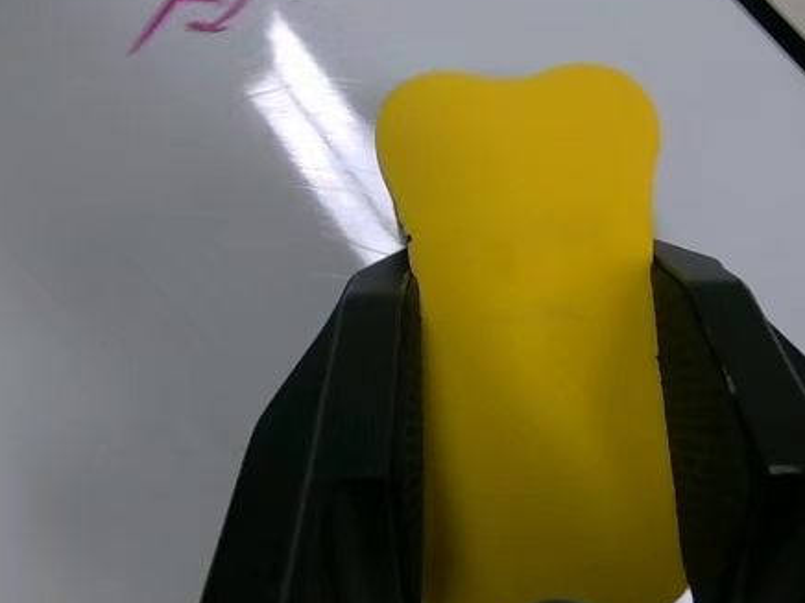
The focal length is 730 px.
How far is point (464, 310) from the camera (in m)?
0.089
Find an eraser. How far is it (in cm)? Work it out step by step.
Position in the image: (527, 319)
Endpoints: (514, 79), (546, 599)
Size in pixels = √((546 - 514)² + (599 - 79)²) = 521 px
Real size ≈ 6.6 cm
Distance = focal length · real size / size in pixels = 730 · 6.6 / 521 = 9.2 cm
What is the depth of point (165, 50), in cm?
12.9
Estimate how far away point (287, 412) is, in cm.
6.8
